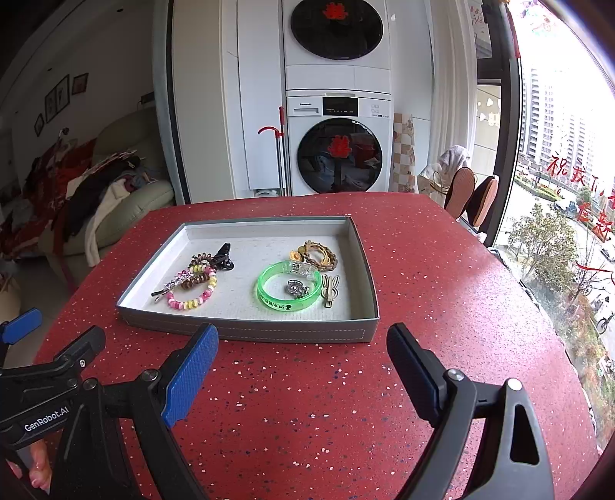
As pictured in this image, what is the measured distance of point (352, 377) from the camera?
189 millimetres

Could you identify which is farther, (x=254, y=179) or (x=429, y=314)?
(x=254, y=179)

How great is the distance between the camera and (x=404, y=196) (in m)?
0.540

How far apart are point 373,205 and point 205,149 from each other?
2.934 ft

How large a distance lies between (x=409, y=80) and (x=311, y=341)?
5.318 feet

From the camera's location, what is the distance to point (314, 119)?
112.7 cm

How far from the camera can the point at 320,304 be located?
262mm

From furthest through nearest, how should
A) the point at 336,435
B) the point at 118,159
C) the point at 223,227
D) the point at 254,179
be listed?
the point at 254,179, the point at 118,159, the point at 223,227, the point at 336,435

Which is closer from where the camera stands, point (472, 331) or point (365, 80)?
point (472, 331)

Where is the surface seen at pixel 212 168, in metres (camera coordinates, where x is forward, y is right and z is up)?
(1.042, -0.436, 0.462)

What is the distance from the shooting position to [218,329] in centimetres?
21.3

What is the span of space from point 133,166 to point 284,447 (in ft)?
4.756

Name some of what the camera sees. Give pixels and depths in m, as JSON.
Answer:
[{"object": "red worktop", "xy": [307, 403], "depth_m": 0.171}, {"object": "grey tray", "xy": [246, 331], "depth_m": 0.212}]

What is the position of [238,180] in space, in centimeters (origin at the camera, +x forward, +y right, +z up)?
(117.5, -33.2, 43.3)

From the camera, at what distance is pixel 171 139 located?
3.114ft

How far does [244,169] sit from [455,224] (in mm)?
1194

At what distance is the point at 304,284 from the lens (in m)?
0.287

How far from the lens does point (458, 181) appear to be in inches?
29.75
